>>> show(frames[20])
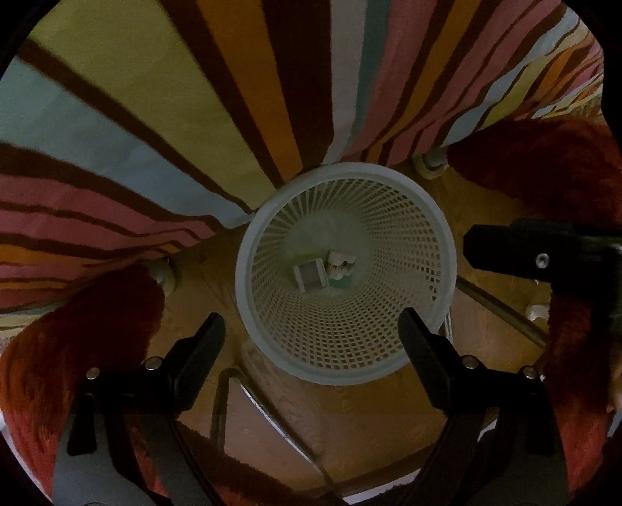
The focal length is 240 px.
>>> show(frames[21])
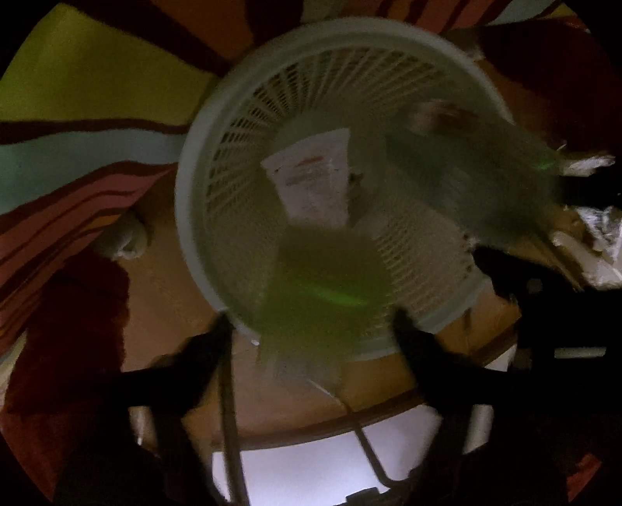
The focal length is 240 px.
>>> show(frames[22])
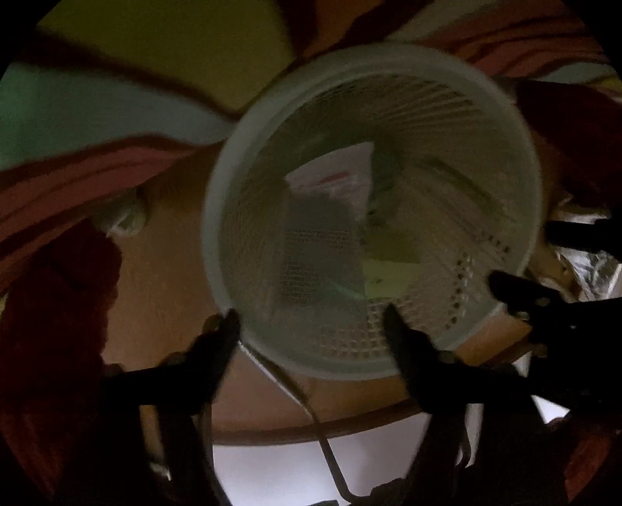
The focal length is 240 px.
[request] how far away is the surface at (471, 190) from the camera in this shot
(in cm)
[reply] 18.2 cm
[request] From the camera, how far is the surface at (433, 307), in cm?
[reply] 21.6 cm
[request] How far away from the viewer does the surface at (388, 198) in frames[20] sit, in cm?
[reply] 27.6 cm
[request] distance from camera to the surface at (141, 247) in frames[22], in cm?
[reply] 37.1 cm
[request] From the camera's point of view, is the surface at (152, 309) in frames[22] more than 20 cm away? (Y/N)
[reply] Y
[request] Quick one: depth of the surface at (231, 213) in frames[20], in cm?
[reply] 20.3 cm
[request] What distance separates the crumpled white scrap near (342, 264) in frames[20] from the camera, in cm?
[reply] 44.2 cm
